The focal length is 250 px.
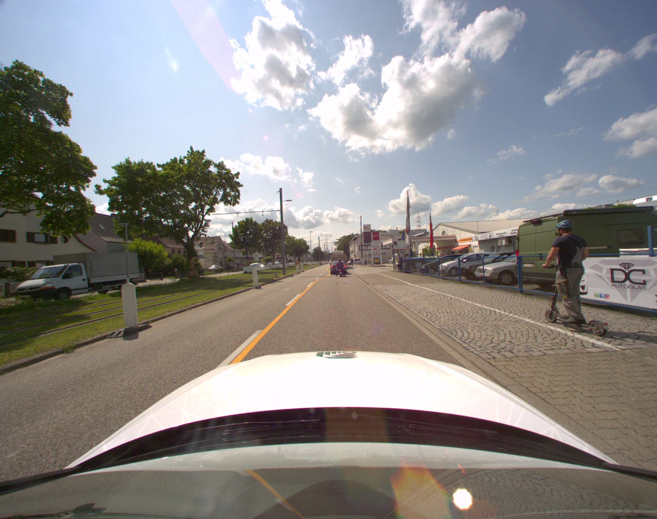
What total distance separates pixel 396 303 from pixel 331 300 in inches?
93.4

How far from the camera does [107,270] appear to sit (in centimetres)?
1621

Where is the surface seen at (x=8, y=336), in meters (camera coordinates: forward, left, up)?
(6.33, 8.34, -2.00)

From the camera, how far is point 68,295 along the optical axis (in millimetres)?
13743

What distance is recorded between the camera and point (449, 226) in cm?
4889

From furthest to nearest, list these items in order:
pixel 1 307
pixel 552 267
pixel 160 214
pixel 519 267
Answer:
pixel 160 214 → pixel 1 307 → pixel 519 267 → pixel 552 267

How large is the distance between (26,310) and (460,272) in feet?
68.4

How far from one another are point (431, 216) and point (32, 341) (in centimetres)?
2787

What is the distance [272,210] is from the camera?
28.6 metres

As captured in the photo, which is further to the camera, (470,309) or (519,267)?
(519,267)

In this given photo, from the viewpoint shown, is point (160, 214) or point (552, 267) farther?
point (160, 214)

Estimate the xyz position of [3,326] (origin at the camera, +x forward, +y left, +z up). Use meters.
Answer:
(7.73, 10.36, -2.11)

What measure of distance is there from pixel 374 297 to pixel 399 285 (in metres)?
3.77

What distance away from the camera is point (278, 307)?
7.93m

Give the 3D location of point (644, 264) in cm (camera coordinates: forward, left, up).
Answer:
(491, -622, -14)

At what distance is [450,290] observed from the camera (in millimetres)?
9805

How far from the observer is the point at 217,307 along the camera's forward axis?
899 cm

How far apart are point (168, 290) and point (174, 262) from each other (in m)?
26.8

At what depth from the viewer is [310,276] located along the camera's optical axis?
24764 mm

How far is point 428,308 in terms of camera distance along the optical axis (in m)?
6.92

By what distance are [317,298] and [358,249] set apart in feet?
192

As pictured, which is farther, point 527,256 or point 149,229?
point 149,229

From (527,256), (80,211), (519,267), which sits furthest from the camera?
(80,211)
